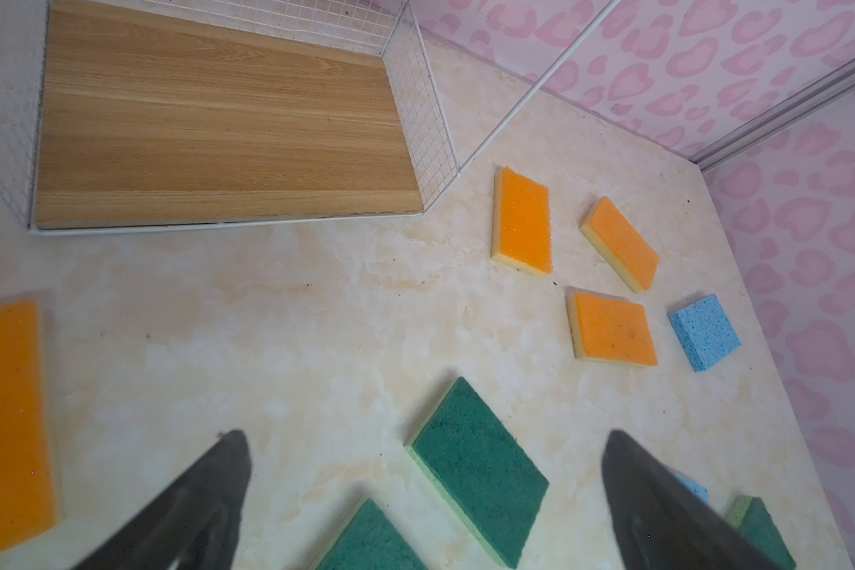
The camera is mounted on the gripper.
- Which fits the blank to make this false, farther from or closer to: 'the orange sponge at (611, 233) is ___ the camera than the dark green sponge at (371, 550)'?
- Closer to.
- Which way should I slide the crop box to centre the blue sponge at (701, 322), right or left?
- Right.
- If the photo were mistakenly rotated 180 degrees and then flipped top-to-bottom, which side of centre would the blue sponge at (701, 322) be on, left or right?
- Left.
- If I tell a helper to swap the dark green sponge at (371, 550) with the orange sponge at (611, 233), in which direction would they carry the orange sponge at (611, 233) across the image, left or right?
- Left.
- With x increasing rightward in the image, would sorting the list [the orange sponge at (611, 233), the dark green sponge at (371, 550)] by ascending x leave it unchanged?
- No.
